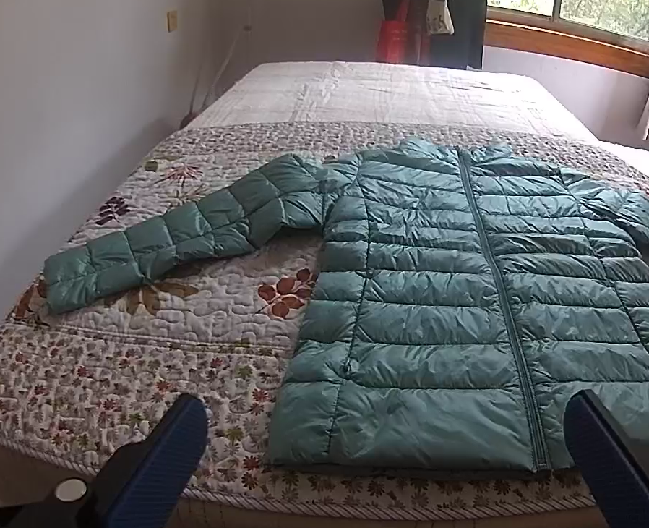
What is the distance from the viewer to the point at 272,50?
2.095 m

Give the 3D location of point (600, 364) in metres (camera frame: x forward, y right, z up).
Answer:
(0.338, 0.246, -0.092)

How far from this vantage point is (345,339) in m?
0.404

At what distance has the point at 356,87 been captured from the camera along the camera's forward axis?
1.155 metres

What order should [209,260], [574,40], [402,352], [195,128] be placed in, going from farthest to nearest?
[574,40], [195,128], [209,260], [402,352]

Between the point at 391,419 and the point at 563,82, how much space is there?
2331 millimetres

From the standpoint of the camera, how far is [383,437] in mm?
303

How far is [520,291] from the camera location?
43.0 centimetres

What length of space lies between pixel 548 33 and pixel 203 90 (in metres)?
1.808

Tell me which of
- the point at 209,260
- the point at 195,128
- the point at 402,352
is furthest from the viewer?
the point at 195,128

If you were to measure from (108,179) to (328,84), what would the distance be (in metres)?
0.855

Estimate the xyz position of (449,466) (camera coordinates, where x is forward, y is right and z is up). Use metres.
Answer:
(0.284, 0.086, -0.145)

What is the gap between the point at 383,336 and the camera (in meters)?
0.401

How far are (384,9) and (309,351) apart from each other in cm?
197.7

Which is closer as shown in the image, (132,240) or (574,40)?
(132,240)

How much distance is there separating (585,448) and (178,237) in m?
0.537

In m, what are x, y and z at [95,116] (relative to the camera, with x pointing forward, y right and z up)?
(1.311, -0.796, 0.494)

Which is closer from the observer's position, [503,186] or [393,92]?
[503,186]

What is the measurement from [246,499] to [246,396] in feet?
0.313

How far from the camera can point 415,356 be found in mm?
375

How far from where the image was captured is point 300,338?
1.363ft

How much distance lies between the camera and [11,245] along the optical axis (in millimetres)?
1000
